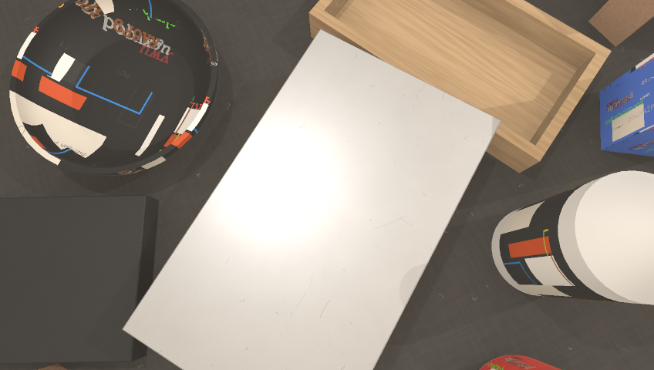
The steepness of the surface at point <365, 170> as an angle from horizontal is 0°.
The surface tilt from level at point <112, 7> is 62°.
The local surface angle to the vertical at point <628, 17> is 0°.
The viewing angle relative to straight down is 13°.
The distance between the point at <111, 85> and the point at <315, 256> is 231 mm.
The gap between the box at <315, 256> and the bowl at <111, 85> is 46 mm.
